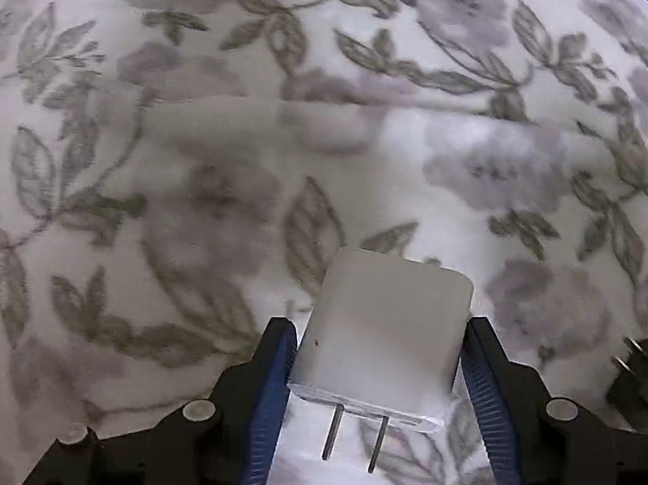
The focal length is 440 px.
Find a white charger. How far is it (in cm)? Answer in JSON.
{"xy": [382, 339], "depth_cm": 11.1}
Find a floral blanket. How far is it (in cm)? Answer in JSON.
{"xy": [229, 43], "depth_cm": 19.9}
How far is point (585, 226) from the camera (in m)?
0.202
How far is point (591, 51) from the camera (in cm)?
24.4
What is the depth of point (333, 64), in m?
0.205
